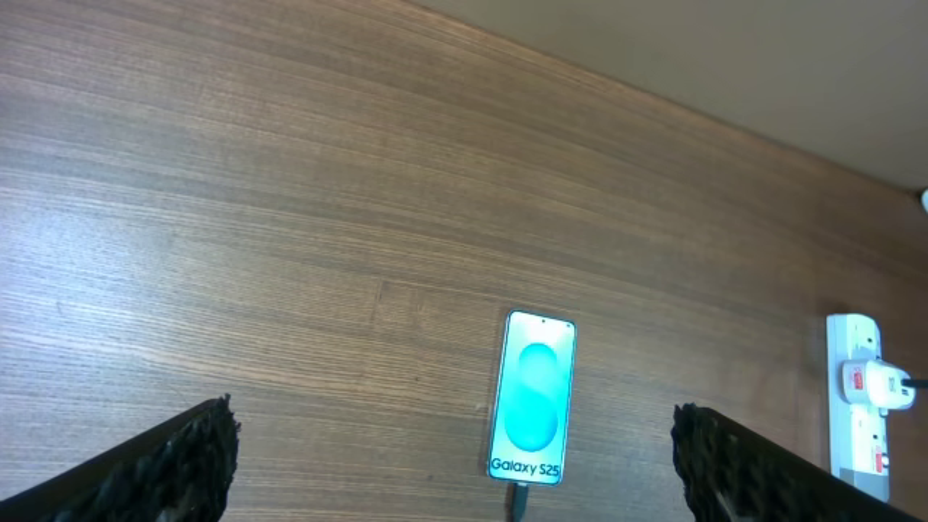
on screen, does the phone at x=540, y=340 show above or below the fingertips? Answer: In the image, the phone at x=540, y=340 is above the fingertips.
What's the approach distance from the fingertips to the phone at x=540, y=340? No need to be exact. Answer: Approximately 29 cm.
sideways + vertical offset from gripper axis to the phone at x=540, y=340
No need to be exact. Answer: Go 7 cm right and 18 cm down.
